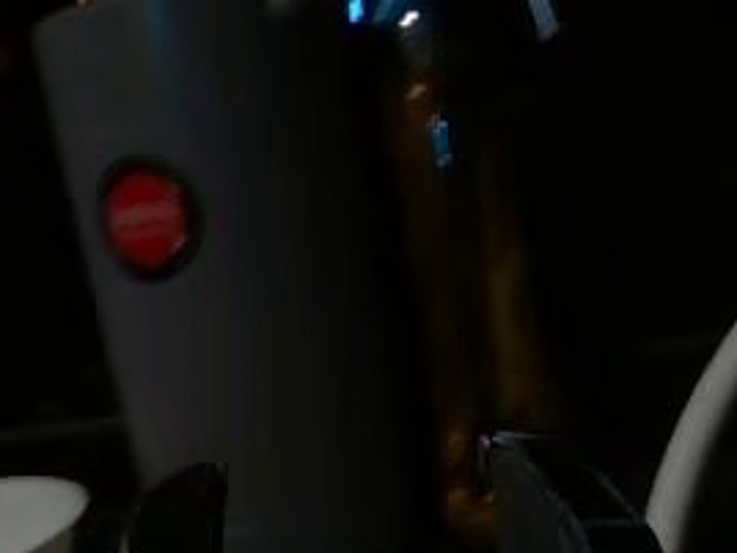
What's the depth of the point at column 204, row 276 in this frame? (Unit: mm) 425 millimeters.
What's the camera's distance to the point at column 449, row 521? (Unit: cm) 49.7 centimeters.
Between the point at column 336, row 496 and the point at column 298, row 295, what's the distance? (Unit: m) 0.085 meters.
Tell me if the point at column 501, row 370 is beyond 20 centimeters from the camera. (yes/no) Yes.
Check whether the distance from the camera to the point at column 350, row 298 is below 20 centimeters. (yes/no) No.
